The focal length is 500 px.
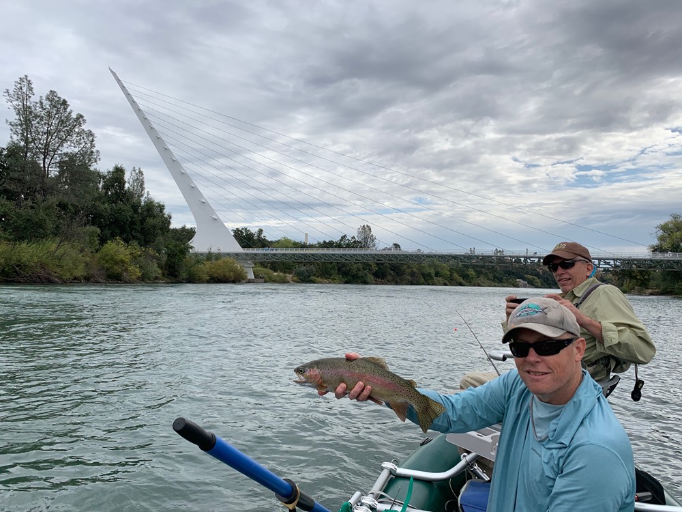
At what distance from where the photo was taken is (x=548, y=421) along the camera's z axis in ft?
7.32

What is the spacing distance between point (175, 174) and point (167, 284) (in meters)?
26.0

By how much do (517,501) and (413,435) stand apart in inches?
240

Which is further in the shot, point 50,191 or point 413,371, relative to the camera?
point 50,191

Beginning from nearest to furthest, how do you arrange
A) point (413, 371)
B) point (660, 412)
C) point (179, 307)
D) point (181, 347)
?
1. point (660, 412)
2. point (413, 371)
3. point (181, 347)
4. point (179, 307)

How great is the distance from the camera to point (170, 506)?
219 inches

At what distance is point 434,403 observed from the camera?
289 cm

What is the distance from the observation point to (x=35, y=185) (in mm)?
51656

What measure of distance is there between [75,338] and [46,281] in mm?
32140

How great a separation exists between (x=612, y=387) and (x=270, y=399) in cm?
693

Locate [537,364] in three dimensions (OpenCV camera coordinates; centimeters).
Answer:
(87, 48, 221)

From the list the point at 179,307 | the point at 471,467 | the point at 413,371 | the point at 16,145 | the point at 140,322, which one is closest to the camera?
the point at 471,467

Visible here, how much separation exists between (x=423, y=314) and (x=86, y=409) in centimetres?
2575

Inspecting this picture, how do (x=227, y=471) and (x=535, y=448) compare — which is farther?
(x=227, y=471)

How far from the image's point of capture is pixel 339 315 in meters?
28.5

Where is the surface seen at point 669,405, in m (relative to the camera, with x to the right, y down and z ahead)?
(6.76, 3.08, 10.29)

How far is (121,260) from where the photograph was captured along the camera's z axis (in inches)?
2050

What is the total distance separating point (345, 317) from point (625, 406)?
18.5m

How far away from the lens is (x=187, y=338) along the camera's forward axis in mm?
17250

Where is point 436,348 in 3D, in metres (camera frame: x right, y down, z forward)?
(3.39, 3.27, 17.67)

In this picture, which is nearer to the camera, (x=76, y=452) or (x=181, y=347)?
(x=76, y=452)

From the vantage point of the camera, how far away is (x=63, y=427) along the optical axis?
7672 mm

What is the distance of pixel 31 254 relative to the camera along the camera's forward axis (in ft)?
137
